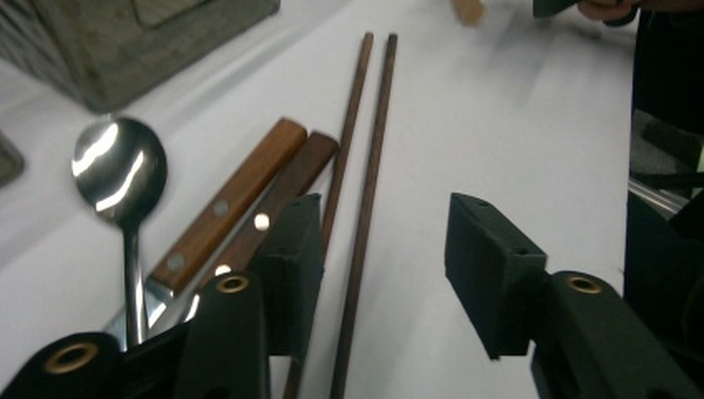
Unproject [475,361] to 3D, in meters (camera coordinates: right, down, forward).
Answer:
(0.050, 0.065, 0.142)

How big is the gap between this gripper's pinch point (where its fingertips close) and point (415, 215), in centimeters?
6.9

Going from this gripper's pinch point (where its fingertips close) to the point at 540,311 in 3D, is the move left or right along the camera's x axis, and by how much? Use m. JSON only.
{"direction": "right", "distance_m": 0.027}

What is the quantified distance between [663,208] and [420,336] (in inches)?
59.60

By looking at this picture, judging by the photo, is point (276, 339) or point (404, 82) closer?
point (276, 339)

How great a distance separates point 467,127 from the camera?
0.223m

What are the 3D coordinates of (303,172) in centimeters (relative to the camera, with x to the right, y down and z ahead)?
(-2.2, -1.3, 16.9)

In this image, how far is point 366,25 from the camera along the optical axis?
27.0cm

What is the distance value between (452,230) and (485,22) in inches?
10.84

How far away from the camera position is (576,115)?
0.824 ft

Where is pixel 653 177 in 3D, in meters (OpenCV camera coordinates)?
(1.079, -0.077, 1.268)

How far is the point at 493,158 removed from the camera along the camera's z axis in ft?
0.690

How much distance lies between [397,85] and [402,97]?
1.1cm

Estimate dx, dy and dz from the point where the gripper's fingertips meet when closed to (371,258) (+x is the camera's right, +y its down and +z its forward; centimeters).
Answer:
(-0.1, 2.0, 4.8)

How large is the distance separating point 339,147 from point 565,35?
0.264 m

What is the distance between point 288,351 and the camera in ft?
0.248

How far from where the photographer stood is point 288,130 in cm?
17.8

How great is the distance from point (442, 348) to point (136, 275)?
121 millimetres

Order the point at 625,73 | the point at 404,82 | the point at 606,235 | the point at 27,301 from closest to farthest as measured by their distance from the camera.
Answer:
1. the point at 27,301
2. the point at 606,235
3. the point at 404,82
4. the point at 625,73

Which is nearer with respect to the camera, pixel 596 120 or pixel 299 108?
pixel 299 108

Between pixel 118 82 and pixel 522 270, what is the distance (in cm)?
19.1

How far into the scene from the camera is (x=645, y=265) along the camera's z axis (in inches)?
11.50

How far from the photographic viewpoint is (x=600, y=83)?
11.06 inches

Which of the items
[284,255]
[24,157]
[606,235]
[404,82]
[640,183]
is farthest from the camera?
[640,183]

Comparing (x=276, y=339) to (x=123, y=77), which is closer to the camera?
(x=276, y=339)

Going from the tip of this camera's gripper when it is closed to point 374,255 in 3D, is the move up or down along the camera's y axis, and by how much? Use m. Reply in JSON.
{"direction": "down", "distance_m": 0.019}

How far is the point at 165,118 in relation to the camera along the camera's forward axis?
0.186 m
